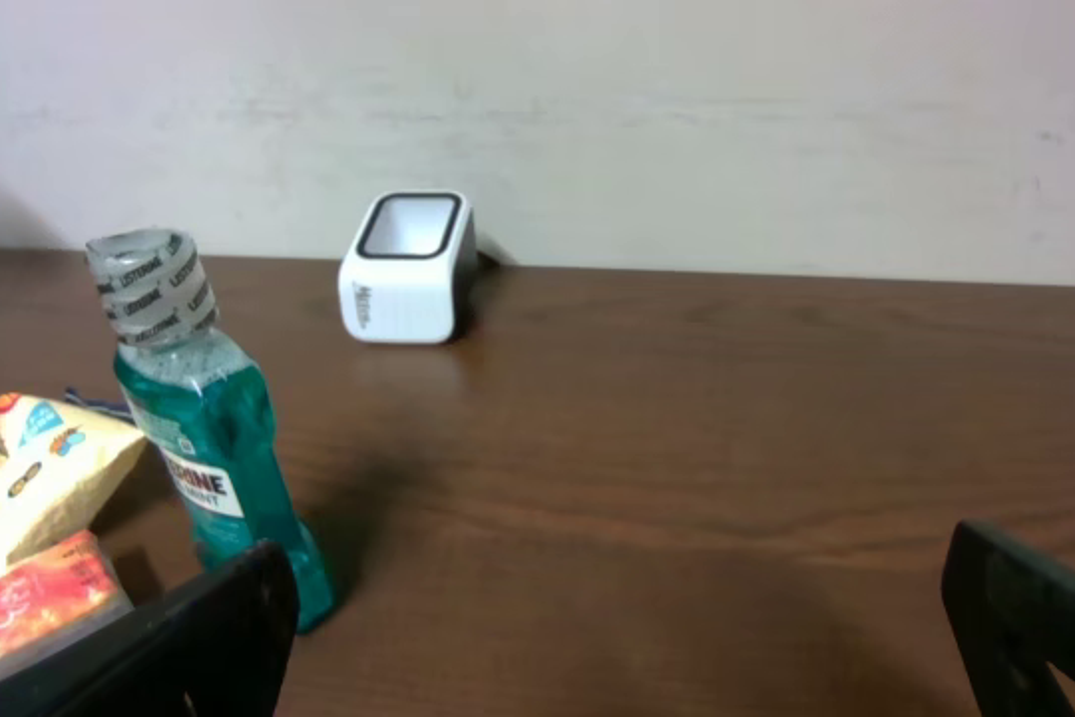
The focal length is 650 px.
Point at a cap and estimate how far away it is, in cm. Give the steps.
Pixel: (144, 261)
Edge pixels: (133, 232), (172, 340)
Size in the image = sqrt((172 - 133)^2 + (340 - 232)^2) = 115 px
Real size: about 4.0 cm
Depth = focal length * real size / size in the image = 650 * 4.0 / 115 = 22.6 cm
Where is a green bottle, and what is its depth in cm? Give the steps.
Pixel: (188, 377)
Edge pixels: (161, 452), (270, 402)
Size in the image = sqrt((270 - 161)^2 + (452 - 402)^2) = 120 px
Real size: about 4.3 cm
Depth = focal length * real size / size in the image = 650 * 4.3 / 120 = 23.3 cm
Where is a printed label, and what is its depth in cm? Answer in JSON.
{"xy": [202, 480], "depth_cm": 24.0}
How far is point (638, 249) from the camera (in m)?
0.604
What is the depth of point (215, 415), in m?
0.227
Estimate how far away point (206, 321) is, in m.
0.234
